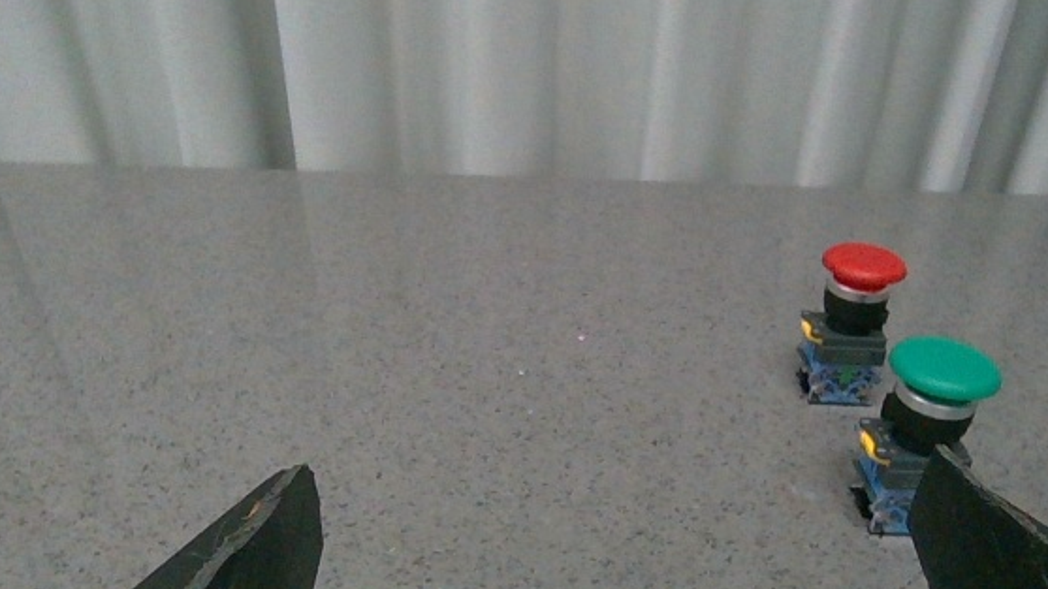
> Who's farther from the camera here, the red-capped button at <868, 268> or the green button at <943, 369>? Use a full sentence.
Of the red-capped button at <868, 268> and the green button at <943, 369>, the one farther from the camera is the red-capped button.
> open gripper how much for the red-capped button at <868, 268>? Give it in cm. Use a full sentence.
From the image, the width of the red-capped button at <868, 268> is estimated at 3.6 centimeters.
